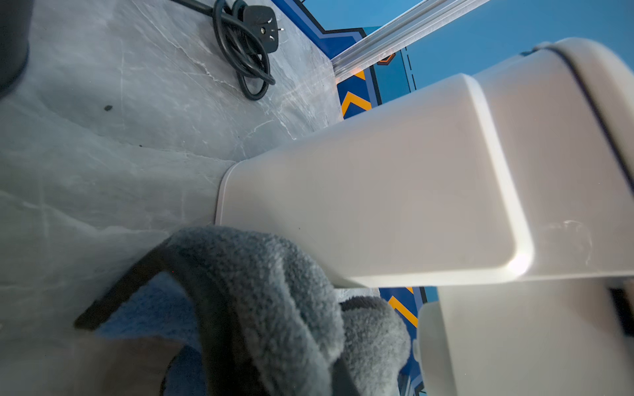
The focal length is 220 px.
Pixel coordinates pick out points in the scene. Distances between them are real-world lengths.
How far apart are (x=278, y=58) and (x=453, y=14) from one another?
0.390 metres

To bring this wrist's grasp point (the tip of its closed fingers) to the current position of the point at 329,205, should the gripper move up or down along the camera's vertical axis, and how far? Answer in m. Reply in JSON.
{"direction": "up", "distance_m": 0.045}

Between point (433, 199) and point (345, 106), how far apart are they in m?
0.538

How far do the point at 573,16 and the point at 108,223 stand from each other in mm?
685

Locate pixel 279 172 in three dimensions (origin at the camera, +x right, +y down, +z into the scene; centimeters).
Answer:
(-2.1, -1.5, 15.2)

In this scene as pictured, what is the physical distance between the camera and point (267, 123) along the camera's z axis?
273mm

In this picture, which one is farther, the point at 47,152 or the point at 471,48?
the point at 471,48

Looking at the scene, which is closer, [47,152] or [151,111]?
[47,152]

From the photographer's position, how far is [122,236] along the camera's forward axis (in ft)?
0.440

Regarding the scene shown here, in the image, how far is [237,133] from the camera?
0.746 feet

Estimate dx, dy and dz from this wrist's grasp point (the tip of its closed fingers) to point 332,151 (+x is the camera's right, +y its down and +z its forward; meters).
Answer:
(0.012, -0.073, 0.030)

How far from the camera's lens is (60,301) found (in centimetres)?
10.9

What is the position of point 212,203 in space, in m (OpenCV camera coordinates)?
(-0.083, 0.007, 0.189)

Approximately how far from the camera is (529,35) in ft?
1.325

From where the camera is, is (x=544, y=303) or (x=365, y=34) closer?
(x=544, y=303)

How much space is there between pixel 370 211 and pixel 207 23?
0.797 feet

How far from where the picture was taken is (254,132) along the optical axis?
0.249m

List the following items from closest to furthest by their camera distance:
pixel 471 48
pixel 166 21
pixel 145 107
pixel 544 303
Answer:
1. pixel 544 303
2. pixel 145 107
3. pixel 166 21
4. pixel 471 48

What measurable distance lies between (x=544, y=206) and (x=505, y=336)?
0.050m

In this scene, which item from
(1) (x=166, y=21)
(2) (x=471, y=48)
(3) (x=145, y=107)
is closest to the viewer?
(3) (x=145, y=107)

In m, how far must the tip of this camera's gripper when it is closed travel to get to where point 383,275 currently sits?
0.037

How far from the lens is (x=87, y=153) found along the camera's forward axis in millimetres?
128

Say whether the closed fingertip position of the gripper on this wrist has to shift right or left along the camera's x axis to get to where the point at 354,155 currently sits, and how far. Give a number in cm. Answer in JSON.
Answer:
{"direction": "right", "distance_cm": 2.3}

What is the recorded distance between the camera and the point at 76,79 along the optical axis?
130 mm

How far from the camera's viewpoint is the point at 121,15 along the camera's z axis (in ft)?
0.514

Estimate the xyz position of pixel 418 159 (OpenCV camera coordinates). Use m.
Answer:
(0.047, -0.015, 0.098)

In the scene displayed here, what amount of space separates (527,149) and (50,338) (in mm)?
219
